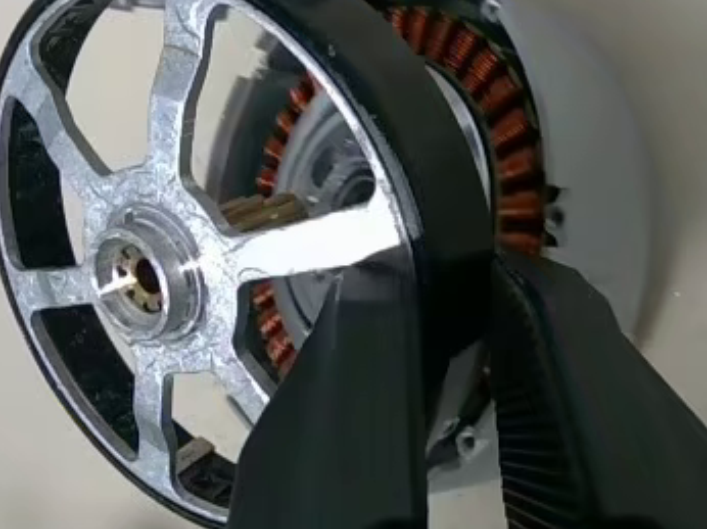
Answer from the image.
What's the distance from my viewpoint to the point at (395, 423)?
65 mm.
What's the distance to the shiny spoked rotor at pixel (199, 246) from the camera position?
I'd say 108 mm.
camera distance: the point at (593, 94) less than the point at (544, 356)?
No
